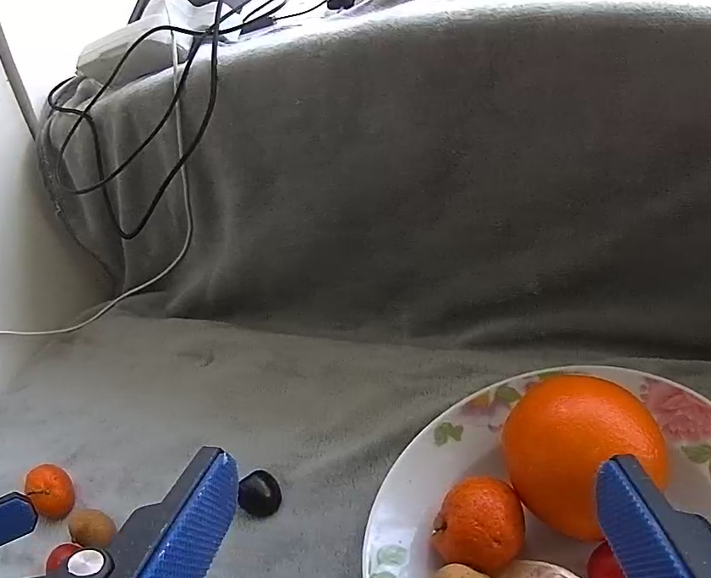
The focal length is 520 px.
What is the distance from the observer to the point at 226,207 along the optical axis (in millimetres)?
376

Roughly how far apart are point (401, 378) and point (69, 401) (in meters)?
0.284

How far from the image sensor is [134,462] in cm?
31.5

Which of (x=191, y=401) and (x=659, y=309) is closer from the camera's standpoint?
(x=659, y=309)

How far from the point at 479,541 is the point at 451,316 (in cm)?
18.3

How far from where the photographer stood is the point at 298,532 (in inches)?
9.64

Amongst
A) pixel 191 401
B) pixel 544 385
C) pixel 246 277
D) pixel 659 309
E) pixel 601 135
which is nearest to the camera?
pixel 544 385

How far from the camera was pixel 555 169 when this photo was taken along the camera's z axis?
9.88 inches

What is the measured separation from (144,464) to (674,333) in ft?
1.123

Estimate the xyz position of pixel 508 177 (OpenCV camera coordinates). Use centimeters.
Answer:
(8.1, -6.1, 26.6)

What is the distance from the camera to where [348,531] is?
239 millimetres

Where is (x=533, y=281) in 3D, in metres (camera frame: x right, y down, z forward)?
(0.106, -0.005, 0.298)

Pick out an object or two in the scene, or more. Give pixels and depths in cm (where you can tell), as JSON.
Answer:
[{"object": "cherry tomato", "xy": [63, 554]}, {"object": "mandarin", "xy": [478, 522], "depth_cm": 18.0}]

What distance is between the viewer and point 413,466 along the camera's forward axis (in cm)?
22.8

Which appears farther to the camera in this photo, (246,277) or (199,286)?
(199,286)

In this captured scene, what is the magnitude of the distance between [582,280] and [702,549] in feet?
0.766

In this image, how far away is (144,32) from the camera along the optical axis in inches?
14.16

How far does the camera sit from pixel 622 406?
0.177 m
